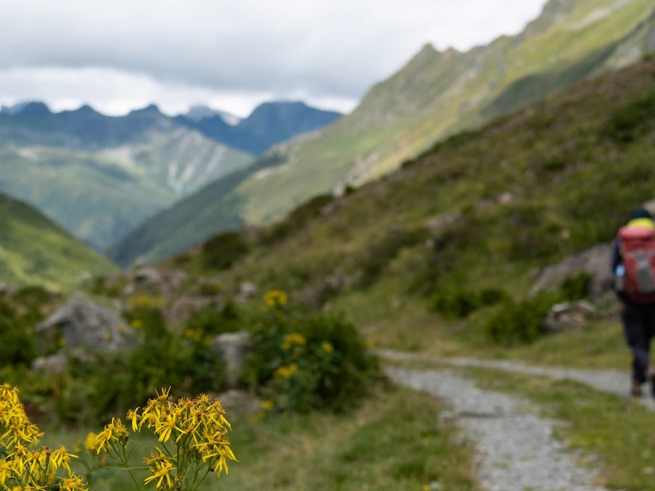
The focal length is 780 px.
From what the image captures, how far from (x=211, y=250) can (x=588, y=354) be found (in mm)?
34706

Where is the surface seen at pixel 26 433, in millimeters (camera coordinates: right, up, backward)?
(-874, -545, -2222)

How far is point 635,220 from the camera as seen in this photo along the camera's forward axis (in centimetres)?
1396

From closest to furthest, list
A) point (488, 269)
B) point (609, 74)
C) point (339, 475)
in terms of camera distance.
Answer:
point (339, 475)
point (488, 269)
point (609, 74)

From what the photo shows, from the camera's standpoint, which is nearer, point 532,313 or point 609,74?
point 532,313

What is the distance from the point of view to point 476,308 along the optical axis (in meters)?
25.6

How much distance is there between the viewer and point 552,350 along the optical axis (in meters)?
20.4

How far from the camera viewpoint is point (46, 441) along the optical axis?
1232 centimetres

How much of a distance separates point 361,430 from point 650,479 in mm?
4355

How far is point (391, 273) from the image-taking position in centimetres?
3243

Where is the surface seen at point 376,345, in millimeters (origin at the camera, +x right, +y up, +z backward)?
(1625, -3390, -26168)

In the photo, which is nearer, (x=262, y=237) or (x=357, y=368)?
(x=357, y=368)

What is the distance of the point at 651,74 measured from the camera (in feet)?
133

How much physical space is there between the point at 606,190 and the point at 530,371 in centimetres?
1261

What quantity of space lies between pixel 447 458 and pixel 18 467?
8084 mm

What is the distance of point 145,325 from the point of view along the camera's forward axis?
725 inches

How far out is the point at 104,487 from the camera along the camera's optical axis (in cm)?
355

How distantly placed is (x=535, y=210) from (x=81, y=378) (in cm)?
1989

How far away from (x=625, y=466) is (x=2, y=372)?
11.3 metres

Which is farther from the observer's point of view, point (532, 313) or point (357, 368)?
point (532, 313)

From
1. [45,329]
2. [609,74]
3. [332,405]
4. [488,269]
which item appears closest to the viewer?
[332,405]

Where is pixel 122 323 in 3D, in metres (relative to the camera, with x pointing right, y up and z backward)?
(-5.45, -2.08, -20.41)

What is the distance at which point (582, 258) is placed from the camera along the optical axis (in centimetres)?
2404
